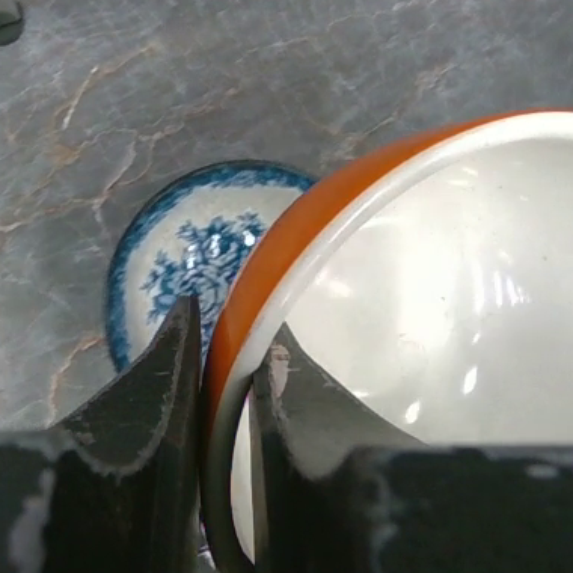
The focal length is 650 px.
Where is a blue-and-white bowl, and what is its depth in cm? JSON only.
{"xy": [190, 237], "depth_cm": 29.8}
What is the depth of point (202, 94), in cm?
31.7
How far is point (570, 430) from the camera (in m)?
0.160
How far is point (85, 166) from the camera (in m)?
0.305
